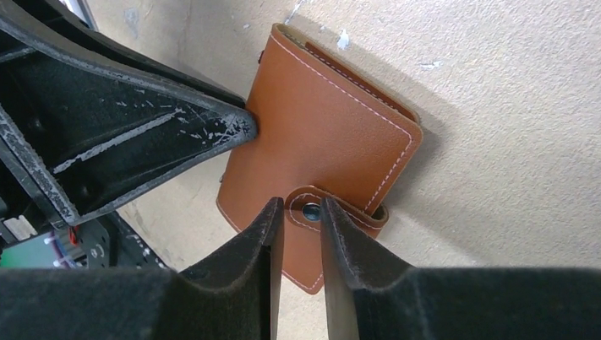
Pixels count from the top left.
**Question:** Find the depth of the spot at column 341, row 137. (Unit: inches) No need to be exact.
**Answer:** 6 inches

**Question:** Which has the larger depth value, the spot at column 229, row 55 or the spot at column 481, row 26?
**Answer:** the spot at column 229, row 55

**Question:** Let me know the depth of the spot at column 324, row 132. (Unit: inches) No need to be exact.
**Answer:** 6 inches

